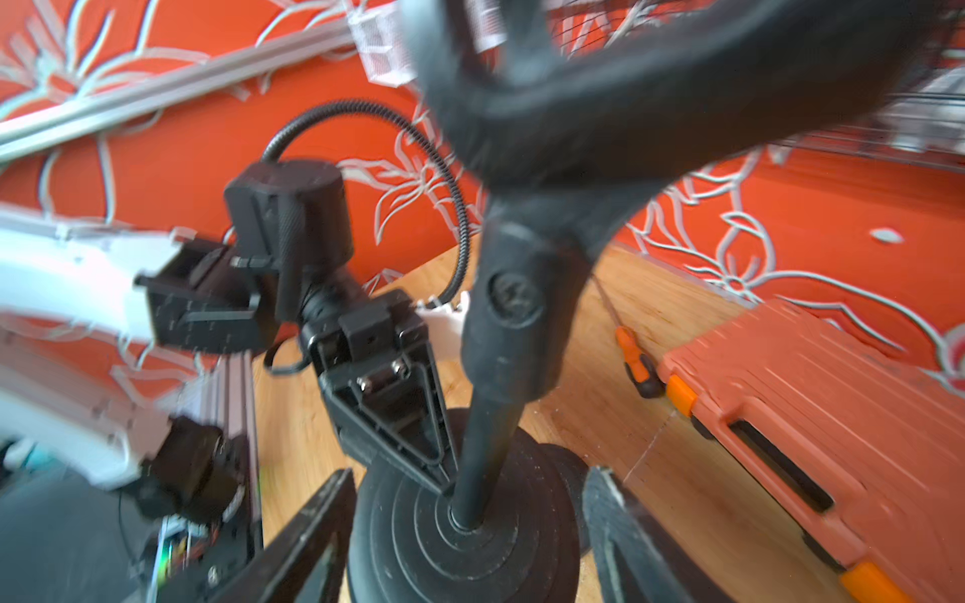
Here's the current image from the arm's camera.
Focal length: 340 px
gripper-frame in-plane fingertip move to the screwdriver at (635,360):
22 centimeters right, 19 centimeters down
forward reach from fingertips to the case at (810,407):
19 centimeters
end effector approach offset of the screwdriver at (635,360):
31 centimeters
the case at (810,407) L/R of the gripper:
right
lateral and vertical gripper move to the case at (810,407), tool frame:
34 centimeters right, 16 centimeters down
